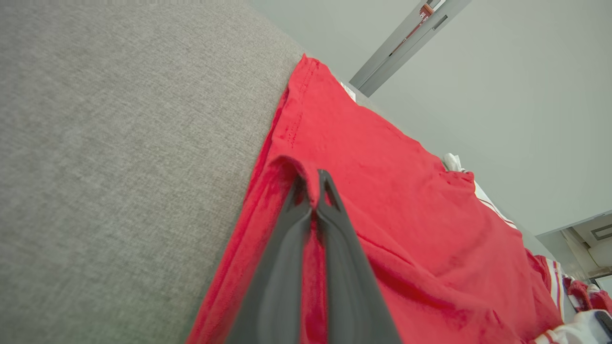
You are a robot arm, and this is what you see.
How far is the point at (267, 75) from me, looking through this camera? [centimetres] approximately 19.2 centimetres
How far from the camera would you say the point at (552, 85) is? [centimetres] approximately 53.7 centimetres
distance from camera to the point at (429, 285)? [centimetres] approximately 14.2 centimetres
